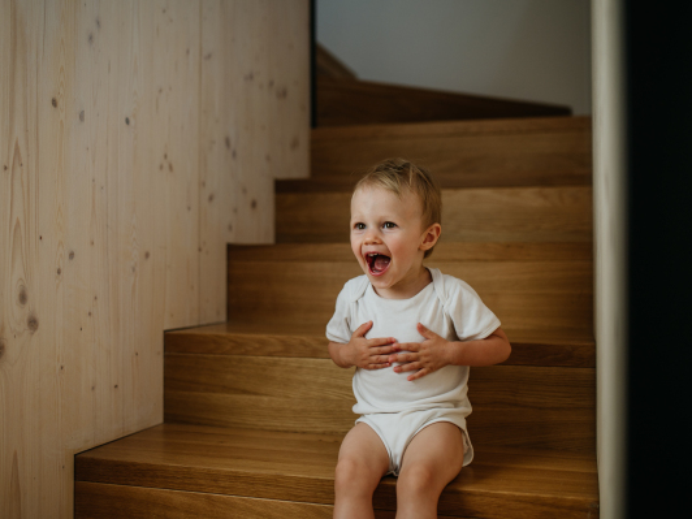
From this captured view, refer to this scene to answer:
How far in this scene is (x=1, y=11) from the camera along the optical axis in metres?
1.07

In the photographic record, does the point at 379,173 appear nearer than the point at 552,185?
Yes

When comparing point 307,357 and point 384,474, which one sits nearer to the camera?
point 384,474

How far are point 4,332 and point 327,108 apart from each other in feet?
6.49

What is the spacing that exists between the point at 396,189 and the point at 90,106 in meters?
0.65

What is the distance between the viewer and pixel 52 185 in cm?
118

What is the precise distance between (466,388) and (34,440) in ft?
2.63

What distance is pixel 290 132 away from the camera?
2353 mm

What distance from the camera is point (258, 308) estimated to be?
1.83 m

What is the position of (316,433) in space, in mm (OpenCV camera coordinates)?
(-64, 382, 1382)

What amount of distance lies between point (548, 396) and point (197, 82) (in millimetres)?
1173

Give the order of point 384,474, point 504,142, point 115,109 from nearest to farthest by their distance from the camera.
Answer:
point 384,474 → point 115,109 → point 504,142

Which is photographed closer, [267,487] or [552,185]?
[267,487]

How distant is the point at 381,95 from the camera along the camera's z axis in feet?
9.74

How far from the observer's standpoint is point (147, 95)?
146 cm

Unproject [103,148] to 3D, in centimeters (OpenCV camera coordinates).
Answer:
(-51, -23, 131)

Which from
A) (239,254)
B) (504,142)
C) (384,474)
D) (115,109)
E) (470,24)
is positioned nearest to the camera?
(384,474)

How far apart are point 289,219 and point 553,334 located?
1029 mm

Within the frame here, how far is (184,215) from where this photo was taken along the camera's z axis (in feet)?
5.31

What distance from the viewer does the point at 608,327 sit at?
73 cm

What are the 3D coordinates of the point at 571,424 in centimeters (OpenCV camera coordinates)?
(45, 33, 125)

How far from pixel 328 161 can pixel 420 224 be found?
139 cm

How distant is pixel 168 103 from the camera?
1.55 metres
